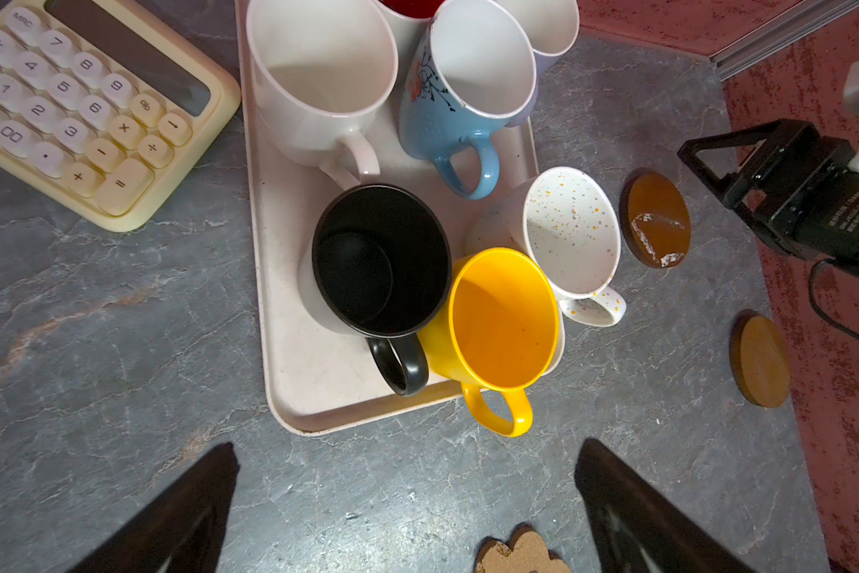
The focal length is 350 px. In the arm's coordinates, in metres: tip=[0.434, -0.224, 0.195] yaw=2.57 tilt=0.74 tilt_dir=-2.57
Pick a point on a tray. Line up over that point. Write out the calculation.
Tray: at (330, 392)
Going straight down, the gripper lands at: (318, 382)
Gap right in the image ≈ 0.008 m
Gap up in the image ≈ -0.008 m
Image right, in the arm's axes = (cos(yaw), sin(yaw)) = (cos(2.57), sin(2.57)) = (-0.841, 0.541)
Image up, in the arm's axes = (-sin(yaw), cos(yaw)) = (-0.541, -0.841)
Move = gap right · image right + gap up · image up = 0.008 · (-0.841, 0.541) + (-0.008) · (-0.541, -0.841) = (-0.002, 0.011) m
New position = tip + move = (0.434, -0.224) + (-0.002, 0.011) = (0.432, -0.213) m
Length of the move = √((-0.002)² + 0.011²) = 0.011 m
Lined up already (within 0.02 m)? 0.011 < 0.02, so yes
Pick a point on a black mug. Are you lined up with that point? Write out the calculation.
Black mug: at (374, 272)
Going straight down, the gripper lands at: (318, 382)
Gap right in the image ≈ 0.040 m
Gap up in the image ≈ 0.079 m
Image right, in the arm's axes = (cos(yaw), sin(yaw)) = (cos(2.57), sin(2.57)) = (-0.841, 0.541)
Image up, in the arm's axes = (-sin(yaw), cos(yaw)) = (-0.541, -0.841)
Move = gap right · image right + gap up · image up = 0.040 · (-0.841, 0.541) + 0.079 · (-0.541, -0.841) = (-0.076, -0.045) m
New position = tip + move = (0.434, -0.224) + (-0.076, -0.045) = (0.358, -0.269) m
Length of the move = √((-0.076)² + (-0.045)²) = 0.088 m
Lined up (within 0.02 m)? 0.088 ≥ 0.02, so no
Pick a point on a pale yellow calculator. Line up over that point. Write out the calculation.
Pale yellow calculator: at (74, 91)
Going straight down, the gripper lands at: (318, 382)
Gap right in the image ≈ -0.158 m
Gap up in the image ≈ 0.171 m
Image right, in the arm's axes = (cos(yaw), sin(yaw)) = (cos(2.57), sin(2.57)) = (-0.841, 0.541)
Image up, in the arm's axes = (-sin(yaw), cos(yaw)) = (-0.541, -0.841)
Move = gap right · image right + gap up · image up = -0.158 · (-0.841, 0.541) + 0.171 · (-0.541, -0.841) = (0.040, -0.229) m
New position = tip + move = (0.434, -0.224) + (0.040, -0.229) = (0.474, -0.453) m
Length of the move = √(0.040² + (-0.229)²) = 0.232 m
Lined up already (within 0.02 m)? 0.232 ≥ 0.02, so no
